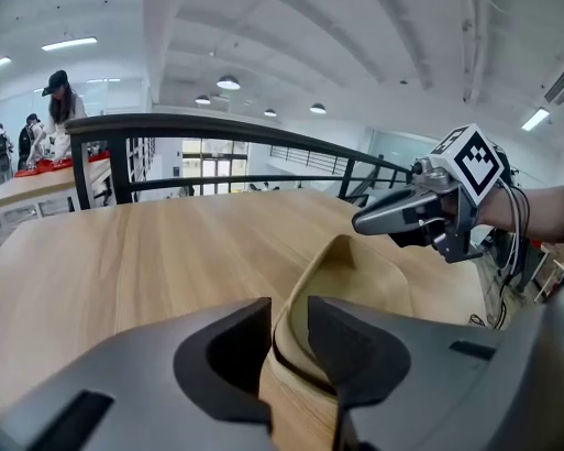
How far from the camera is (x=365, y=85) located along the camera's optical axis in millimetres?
2738

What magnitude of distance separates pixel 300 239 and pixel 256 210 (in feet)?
0.56

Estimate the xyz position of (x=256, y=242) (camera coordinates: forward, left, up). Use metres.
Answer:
(0.348, 0.053, -0.036)

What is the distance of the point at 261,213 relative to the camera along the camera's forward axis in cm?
46.9

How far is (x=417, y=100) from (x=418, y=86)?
0.30 meters

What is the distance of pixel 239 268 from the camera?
273 mm

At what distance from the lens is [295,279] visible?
272 millimetres

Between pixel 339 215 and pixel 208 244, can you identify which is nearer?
pixel 208 244

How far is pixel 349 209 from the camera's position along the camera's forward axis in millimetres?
641

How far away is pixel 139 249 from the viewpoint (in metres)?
0.26

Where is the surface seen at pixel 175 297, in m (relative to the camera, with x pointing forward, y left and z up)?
(0.200, 0.146, -0.101)

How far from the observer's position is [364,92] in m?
2.88

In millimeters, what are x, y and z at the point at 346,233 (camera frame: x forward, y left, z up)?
(442, -179, -25)

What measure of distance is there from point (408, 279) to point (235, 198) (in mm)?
530

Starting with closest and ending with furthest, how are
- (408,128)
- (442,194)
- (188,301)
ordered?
(442,194)
(188,301)
(408,128)

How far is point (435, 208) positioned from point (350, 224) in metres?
0.36

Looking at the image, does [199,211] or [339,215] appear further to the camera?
[339,215]

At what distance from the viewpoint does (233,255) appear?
0.30m

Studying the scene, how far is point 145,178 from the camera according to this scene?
2.21 metres

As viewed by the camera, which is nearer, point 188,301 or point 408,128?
point 188,301

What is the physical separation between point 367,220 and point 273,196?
474mm

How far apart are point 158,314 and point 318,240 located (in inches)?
13.20

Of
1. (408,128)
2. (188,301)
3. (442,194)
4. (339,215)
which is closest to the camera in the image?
(442,194)
